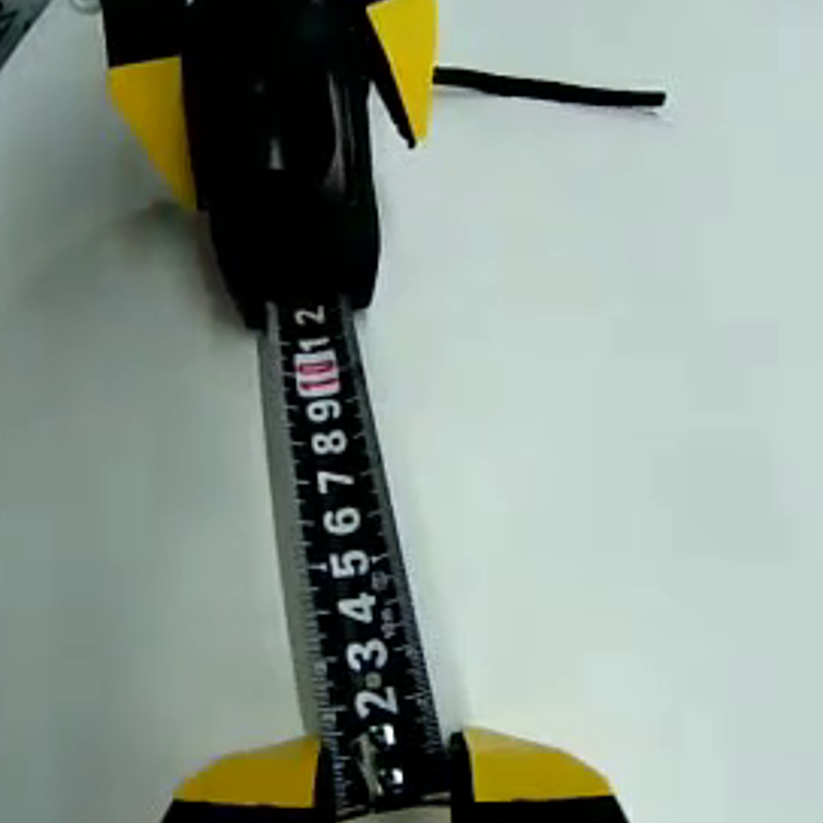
breadth of the tape measure near column 361, row 649: 2.4 cm.
